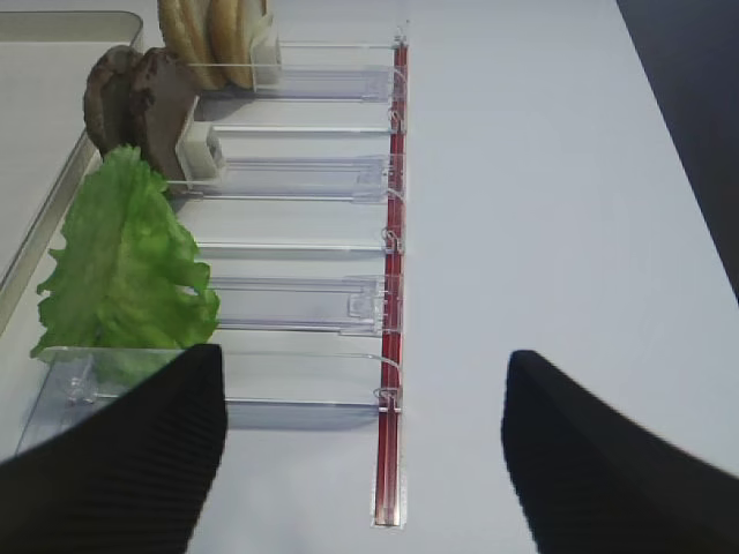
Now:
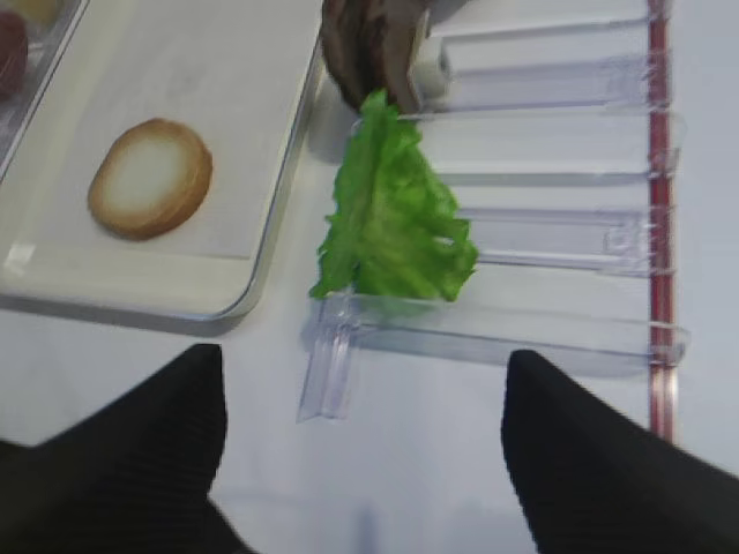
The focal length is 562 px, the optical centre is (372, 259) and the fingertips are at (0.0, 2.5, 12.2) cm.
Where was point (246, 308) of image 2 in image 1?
out of view
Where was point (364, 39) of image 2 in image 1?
[128, 107]
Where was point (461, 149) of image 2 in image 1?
[226, 226]
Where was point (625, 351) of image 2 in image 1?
[359, 403]
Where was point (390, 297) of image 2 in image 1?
[124, 350]
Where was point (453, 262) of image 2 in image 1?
[195, 313]
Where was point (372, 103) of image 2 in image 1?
[121, 152]
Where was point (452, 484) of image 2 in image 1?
out of view
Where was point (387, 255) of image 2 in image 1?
[130, 313]
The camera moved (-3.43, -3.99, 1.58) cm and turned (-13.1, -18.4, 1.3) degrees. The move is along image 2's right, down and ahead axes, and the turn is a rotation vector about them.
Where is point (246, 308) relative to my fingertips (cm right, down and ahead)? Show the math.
Same point in image 1: out of view, so can't triangulate
Depth ~ 35.6 cm
Right of the camera = (x - centre x) * depth / focal length = (246 - 372) * 35.6 / 562 = -8.0 cm
Down from the camera = (y - centre y) * depth / focal length = (308 - 259) * 35.6 / 562 = 3.1 cm
Offset = (right, down, depth) - fingertips = (-8.0, 3.1, 35.6) - (0.0, 2.5, 12.2) = (-8.0, 0.6, 23.4) cm
If I closed now, would that point be between the fingertips? no
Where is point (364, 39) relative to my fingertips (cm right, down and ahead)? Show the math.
Same point in image 1: (128, 107)
Lens distortion: small
Corrected for the turn = (128, 107) rotated by (13.1, 18.4, -1.3) degrees = (306, -19)
Shift in x = 306 - 364 = -58 px
Pixels from centre = 306 - 372 = -66 px
Depth = (focal length * move right - pixels from centre * move ahead) / shift = (562 * (-3.43) - (-66) * 1.58) / (-58) = (-1927.66 - (-104.28)) / (-58) = -1823.38 / (-58) = 31.4 cm
Right of the camera = (x - centre x) * depth / focal length = (364 - 372) * 31.4 / 562 = -0.4 cm
Down from the camera = (y - centre y) * depth / focal length = (39 - 259) * 31.4 / 562 = -12.3 cm
Offset = (right, down, depth) - fingertips = (-0.4, -12.3, 31.4) - (0.0, 2.5, 12.2) = (-0.4, -14.8, 19.2) cm
If I closed now, would that point be between the fingertips? no
